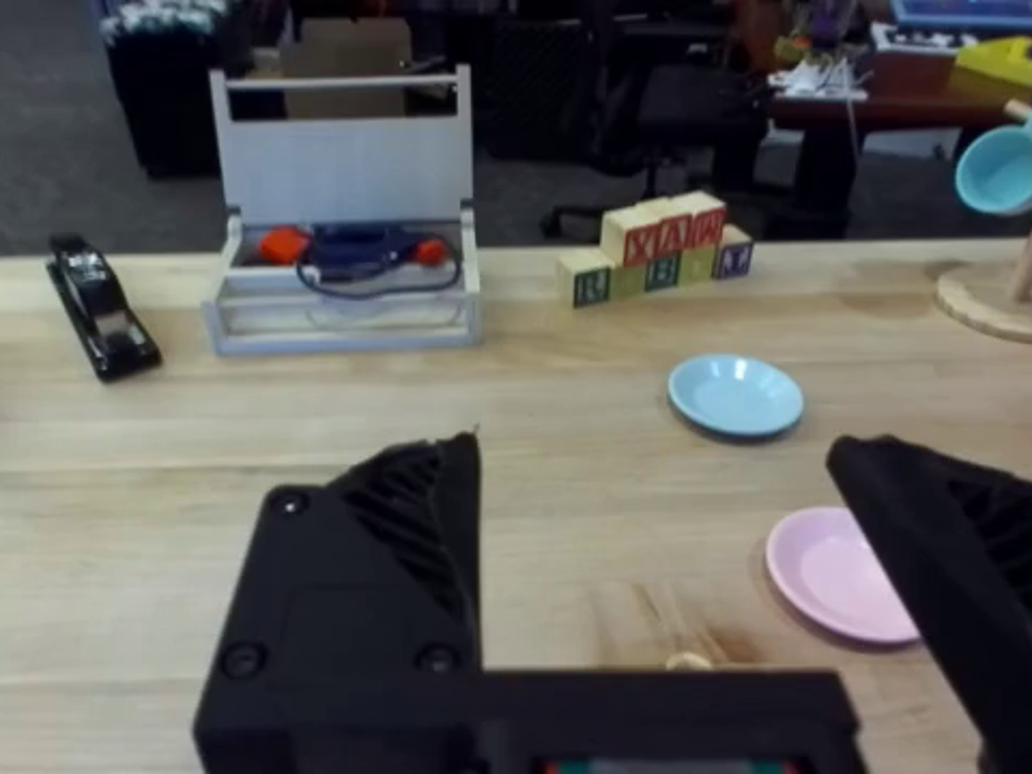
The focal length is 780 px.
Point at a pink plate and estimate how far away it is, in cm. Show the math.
Position in the image: (830, 572)
Edges: (791, 512), (867, 644)
Size in the image = sqrt((867 - 791)^2 + (644 - 512)^2) = 152 px
Actual size: about 7.4 cm
Depth = focal length * actual size / size in the image = 780 * 7.4 / 152 = 38.0 cm
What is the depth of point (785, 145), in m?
3.191
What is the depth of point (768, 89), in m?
1.359
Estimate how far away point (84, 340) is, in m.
0.530
